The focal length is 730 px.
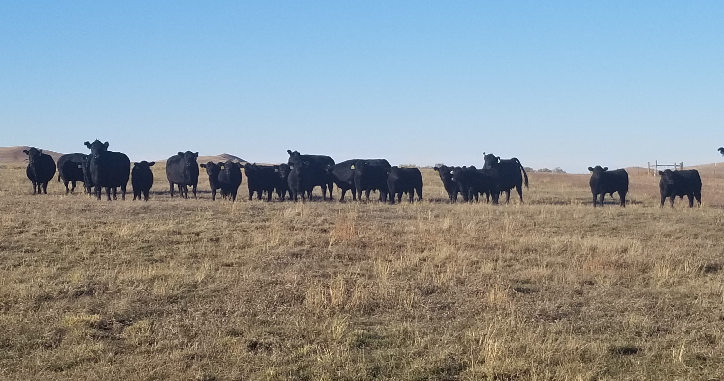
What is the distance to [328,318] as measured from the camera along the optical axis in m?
7.83

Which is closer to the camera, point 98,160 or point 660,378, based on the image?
point 660,378

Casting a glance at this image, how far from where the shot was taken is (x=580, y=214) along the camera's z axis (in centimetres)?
1759

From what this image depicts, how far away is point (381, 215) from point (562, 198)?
11.9 m

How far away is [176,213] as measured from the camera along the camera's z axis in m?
16.3

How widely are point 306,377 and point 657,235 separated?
1056 cm

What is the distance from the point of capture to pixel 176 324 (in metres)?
7.73

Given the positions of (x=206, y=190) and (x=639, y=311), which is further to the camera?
(x=206, y=190)

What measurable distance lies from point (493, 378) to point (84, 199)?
59.7ft

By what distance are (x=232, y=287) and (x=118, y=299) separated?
141 centimetres

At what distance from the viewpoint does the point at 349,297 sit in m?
8.77

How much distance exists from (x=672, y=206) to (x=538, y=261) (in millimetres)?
13299

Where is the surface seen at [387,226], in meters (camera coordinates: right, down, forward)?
(0.53, 0.75, 15.12)

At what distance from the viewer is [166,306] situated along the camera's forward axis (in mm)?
8508

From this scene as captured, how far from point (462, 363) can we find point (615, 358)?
1.43 meters

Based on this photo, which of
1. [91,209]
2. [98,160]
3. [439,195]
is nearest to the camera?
[91,209]

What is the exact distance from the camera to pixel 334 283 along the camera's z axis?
9.59 meters

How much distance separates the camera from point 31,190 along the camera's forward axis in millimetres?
27031

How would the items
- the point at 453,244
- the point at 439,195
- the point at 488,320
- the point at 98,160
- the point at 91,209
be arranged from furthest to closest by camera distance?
the point at 439,195, the point at 98,160, the point at 91,209, the point at 453,244, the point at 488,320

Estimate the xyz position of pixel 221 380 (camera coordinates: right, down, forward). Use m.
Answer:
(-1.20, 1.61, 6.23)

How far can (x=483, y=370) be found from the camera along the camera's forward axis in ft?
20.7

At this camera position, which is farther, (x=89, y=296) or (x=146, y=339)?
(x=89, y=296)

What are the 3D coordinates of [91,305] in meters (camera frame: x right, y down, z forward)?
(-3.12, 1.32, 8.44)
